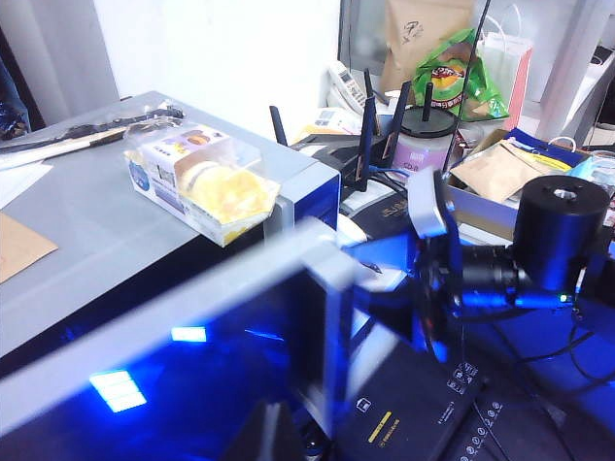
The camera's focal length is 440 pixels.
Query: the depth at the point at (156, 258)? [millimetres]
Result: Approx. 354 millimetres.
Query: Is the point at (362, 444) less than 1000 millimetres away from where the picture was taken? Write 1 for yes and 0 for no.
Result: 1
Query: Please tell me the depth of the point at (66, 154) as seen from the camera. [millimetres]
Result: Approx. 471 millimetres.
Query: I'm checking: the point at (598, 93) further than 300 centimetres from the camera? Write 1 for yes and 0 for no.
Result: 0
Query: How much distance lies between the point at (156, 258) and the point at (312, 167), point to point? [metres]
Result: Approx. 0.191 metres.
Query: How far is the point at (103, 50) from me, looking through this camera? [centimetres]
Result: Approx. 65.2 centimetres.
